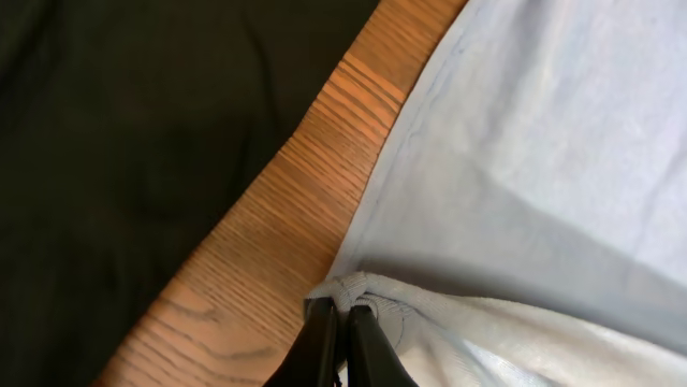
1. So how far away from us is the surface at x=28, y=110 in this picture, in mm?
170 millimetres
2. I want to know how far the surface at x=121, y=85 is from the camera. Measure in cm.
17.5 centimetres
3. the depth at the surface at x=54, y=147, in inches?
6.7 inches
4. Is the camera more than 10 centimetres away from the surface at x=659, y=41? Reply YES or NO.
YES
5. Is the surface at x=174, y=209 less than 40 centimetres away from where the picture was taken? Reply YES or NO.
YES
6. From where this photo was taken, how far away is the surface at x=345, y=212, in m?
0.201 metres
